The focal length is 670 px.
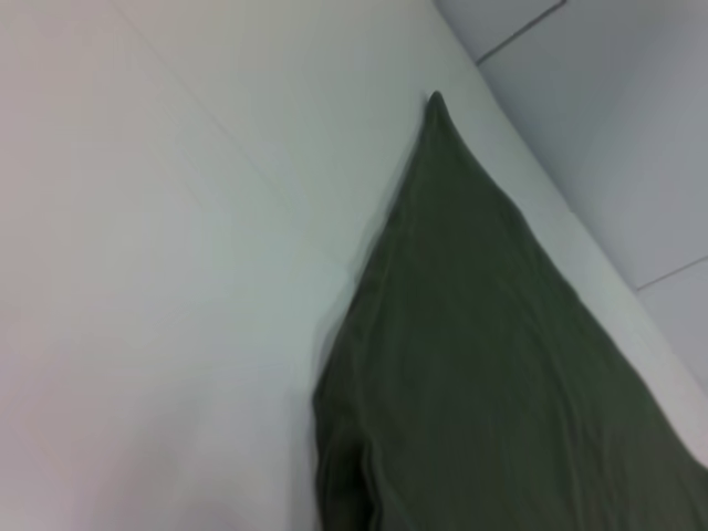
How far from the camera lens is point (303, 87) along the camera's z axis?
392 mm

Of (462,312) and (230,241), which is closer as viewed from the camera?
(230,241)

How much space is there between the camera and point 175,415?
0.201 meters

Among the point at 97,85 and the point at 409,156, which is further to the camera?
the point at 409,156

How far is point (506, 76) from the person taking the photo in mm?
818

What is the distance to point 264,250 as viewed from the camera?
28.0cm

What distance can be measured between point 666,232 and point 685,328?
0.506ft

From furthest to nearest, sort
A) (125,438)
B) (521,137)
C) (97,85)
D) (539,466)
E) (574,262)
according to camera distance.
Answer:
(521,137) > (574,262) > (539,466) > (97,85) > (125,438)

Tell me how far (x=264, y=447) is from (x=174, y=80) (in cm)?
16.0

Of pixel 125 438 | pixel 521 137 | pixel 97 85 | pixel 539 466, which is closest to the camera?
pixel 125 438

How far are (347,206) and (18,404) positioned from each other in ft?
0.734

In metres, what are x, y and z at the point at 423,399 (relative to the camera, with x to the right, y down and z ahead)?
(0.036, 0.061, 0.315)

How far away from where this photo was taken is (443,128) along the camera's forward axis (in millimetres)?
565

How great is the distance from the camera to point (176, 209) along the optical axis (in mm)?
247

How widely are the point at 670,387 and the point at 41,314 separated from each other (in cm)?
79.0

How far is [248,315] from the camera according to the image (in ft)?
0.820

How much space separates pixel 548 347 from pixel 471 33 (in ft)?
1.467

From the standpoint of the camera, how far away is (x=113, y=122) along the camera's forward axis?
24.2 centimetres

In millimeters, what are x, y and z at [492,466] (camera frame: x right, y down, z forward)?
(73, 99, 341)

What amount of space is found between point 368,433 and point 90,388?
0.366ft

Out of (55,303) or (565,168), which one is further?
(565,168)

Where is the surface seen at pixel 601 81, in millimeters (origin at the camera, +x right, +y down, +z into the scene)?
(296, -220, 792)

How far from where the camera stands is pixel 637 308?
902mm
